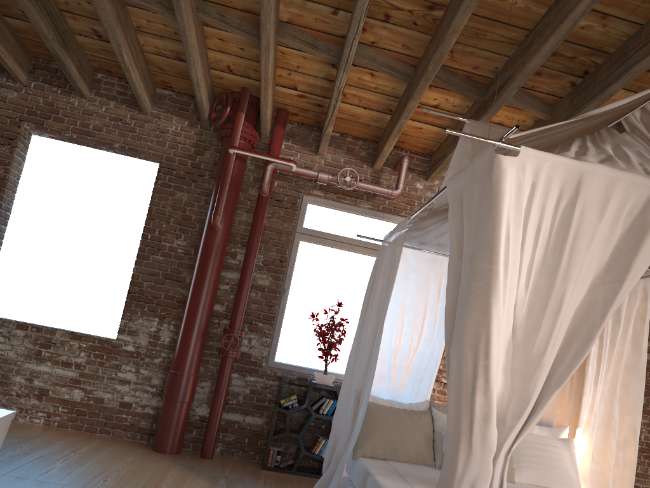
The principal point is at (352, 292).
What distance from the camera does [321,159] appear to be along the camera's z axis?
18.8 feet

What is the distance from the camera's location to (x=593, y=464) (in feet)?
13.4

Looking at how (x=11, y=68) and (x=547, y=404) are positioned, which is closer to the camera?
(x=547, y=404)

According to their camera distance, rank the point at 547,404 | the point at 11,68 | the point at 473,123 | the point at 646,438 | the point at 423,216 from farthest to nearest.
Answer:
the point at 646,438
the point at 11,68
the point at 423,216
the point at 473,123
the point at 547,404

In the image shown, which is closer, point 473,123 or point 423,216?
point 473,123

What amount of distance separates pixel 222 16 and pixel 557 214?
10.1ft

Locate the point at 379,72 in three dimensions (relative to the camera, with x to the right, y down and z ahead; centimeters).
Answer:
(21, -178, 453)

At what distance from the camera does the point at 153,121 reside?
18.0ft

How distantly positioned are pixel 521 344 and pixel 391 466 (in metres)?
1.82

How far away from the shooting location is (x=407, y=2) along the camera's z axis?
3.68m

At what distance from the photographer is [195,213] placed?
548 centimetres

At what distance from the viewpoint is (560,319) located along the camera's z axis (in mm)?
2176

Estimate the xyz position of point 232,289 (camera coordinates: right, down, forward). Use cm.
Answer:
(-118, -3, 547)

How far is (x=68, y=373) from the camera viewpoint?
17.0 ft

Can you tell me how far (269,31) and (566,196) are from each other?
2.53 metres

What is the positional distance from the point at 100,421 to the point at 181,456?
34.6 inches

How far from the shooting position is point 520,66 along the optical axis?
3764 millimetres

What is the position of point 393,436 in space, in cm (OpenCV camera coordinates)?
(29, 102, 396)

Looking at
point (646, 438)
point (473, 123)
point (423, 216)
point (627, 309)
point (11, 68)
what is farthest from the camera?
point (646, 438)

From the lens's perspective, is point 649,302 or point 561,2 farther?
point 649,302

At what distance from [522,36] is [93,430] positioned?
4.84m

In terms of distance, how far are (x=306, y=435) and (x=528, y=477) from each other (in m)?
2.23

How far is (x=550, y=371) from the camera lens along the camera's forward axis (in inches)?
89.3
